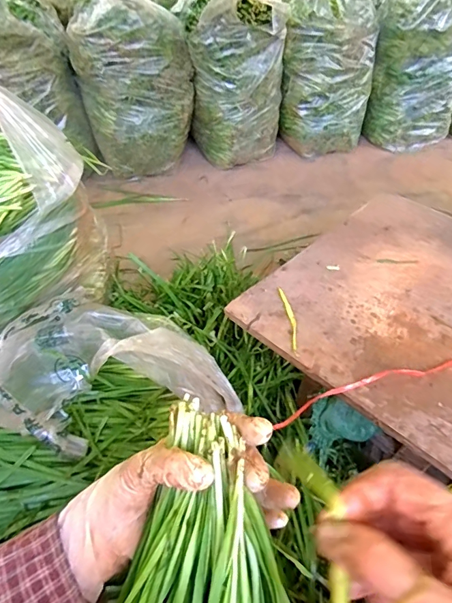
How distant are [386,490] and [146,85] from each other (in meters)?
1.354

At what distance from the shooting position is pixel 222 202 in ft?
4.429

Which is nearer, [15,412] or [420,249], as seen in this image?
[15,412]

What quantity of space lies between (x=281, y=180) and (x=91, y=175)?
65.8 centimetres

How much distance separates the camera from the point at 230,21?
46.77 inches

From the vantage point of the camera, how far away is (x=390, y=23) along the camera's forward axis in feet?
4.386

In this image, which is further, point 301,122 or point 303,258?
point 301,122

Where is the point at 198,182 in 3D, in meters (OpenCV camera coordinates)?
(-0.095, -0.401, 1.422)

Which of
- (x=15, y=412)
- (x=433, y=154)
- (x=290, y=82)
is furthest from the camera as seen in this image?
(x=433, y=154)

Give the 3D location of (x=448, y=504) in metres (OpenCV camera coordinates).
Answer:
(0.098, 0.089, 0.187)

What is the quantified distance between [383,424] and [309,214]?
977mm

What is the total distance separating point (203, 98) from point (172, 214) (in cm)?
40.3

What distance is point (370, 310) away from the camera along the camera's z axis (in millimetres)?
560

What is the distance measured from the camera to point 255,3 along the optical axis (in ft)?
3.873

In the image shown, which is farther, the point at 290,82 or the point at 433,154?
the point at 433,154

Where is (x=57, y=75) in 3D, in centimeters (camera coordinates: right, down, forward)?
(-49.6, -66.6, 122.9)

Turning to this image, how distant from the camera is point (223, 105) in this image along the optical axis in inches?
53.04

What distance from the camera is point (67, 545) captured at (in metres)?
0.288

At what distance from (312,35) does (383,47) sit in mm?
252

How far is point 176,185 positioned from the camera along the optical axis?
143.4 cm

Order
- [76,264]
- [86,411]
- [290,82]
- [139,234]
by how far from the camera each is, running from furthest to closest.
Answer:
1. [290,82]
2. [139,234]
3. [76,264]
4. [86,411]

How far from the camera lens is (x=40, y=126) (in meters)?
0.604

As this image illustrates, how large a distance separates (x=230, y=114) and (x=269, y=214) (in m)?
0.359
